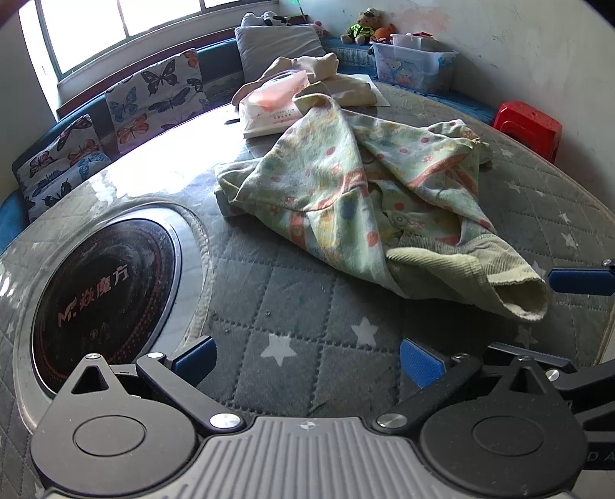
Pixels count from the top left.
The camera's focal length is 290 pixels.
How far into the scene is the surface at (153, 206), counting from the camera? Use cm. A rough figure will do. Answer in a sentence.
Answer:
The surface at (153, 206) is at a depth of 31 cm.
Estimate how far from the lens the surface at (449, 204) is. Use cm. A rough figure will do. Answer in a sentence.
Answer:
From where the picture was taken, the surface at (449, 204) is about 22 cm away.
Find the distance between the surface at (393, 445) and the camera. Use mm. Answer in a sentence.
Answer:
From where the picture was taken, the surface at (393, 445) is about 49 mm away.
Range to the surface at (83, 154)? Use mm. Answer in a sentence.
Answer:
The depth of the surface at (83, 154) is 1174 mm.
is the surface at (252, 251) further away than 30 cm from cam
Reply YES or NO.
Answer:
NO
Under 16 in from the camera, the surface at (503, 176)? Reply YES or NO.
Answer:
YES
